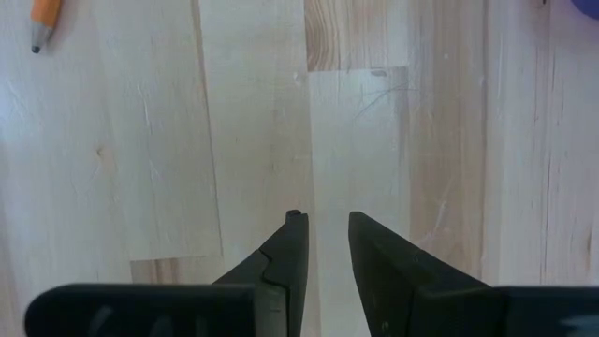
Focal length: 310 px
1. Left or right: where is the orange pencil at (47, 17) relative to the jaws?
Aligning the TCP with the orange pencil at (47, 17) requires a shift to the left.
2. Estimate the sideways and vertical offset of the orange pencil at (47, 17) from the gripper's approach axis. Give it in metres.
The alignment correction needed for the orange pencil at (47, 17) in the gripper frame is 0.113 metres left and 0.071 metres up.
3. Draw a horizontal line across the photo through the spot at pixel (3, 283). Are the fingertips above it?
Yes.
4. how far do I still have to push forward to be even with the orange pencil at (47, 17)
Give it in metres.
Along the tool axis, the orange pencil at (47, 17) sits beyond the tool tip by 0.039 metres.
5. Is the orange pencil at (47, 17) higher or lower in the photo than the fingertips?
The orange pencil at (47, 17) is higher in the photo.
